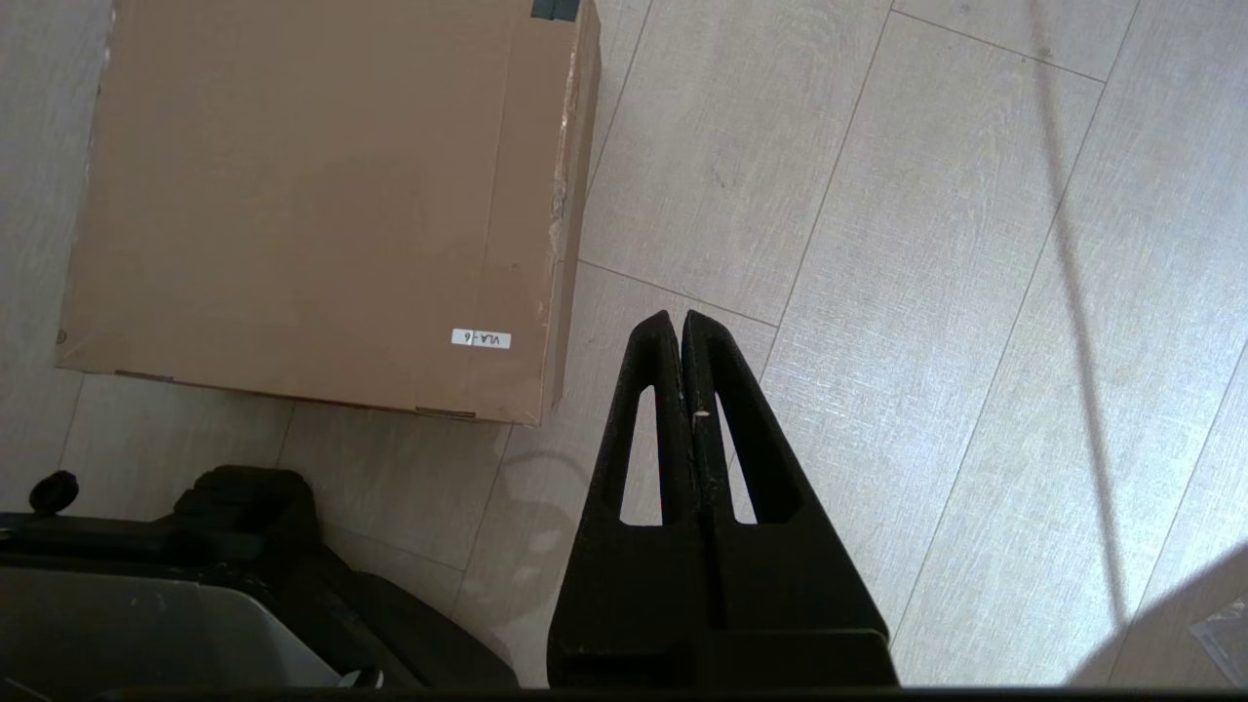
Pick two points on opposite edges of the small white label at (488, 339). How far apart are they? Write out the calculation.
Physical size ≈ 4.3 cm
Endpoints: (452, 336), (511, 341)
Size in pixels = √((511 - 452)² + (341 - 336)²) = 59 px
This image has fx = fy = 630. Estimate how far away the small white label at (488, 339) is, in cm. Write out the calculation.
Depth = focal length · physical size / size in pixels = 630 · 4.3 / 59 = 45.9 cm
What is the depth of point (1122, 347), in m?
0.65
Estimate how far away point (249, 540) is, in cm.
41.9
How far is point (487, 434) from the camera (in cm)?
63.5
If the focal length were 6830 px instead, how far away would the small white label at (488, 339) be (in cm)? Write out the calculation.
Depth = focal length · physical size / size in pixels = 6830 · 4.3 / 59 = 497.8 cm
